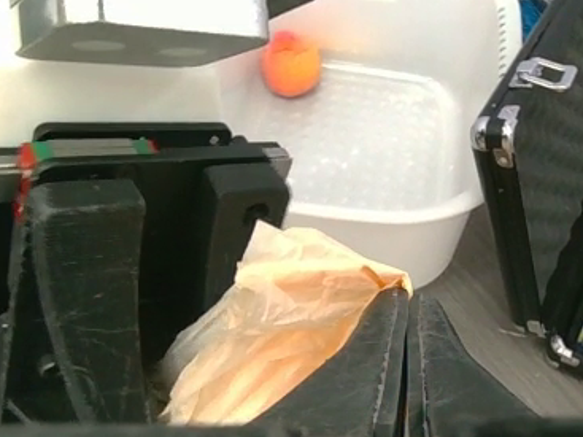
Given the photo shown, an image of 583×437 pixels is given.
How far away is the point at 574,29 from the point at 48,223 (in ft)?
1.43

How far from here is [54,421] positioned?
20.1cm

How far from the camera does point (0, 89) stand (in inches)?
6.63

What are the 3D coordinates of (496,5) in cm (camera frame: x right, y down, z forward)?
(19.2, -20.0, 62.4)

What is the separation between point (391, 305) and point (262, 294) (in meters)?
0.04

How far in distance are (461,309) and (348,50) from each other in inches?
12.92

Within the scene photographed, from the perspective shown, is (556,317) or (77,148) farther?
(556,317)

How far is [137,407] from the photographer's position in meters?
0.18

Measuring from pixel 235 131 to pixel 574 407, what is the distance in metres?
0.42

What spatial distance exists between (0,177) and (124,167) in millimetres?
26

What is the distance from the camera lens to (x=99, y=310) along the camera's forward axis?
0.17 metres

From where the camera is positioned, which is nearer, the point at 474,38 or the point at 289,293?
the point at 289,293

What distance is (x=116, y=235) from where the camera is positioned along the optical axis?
0.16 metres

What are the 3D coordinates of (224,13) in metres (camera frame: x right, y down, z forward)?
(-0.013, -0.041, 0.144)

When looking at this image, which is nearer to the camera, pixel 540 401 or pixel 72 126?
pixel 72 126

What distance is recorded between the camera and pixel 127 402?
17.5 centimetres

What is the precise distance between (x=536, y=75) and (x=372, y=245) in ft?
0.56

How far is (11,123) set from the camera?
0.565 ft

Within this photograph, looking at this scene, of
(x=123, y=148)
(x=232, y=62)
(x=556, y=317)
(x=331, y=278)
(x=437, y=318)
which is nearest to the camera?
(x=437, y=318)

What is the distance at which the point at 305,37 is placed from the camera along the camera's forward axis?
74.1cm

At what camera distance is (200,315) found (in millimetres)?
182

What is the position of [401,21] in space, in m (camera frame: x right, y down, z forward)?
(0.117, -0.208, 0.721)

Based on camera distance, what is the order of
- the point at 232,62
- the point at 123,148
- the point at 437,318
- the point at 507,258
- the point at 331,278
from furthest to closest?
the point at 232,62 → the point at 507,258 → the point at 123,148 → the point at 331,278 → the point at 437,318
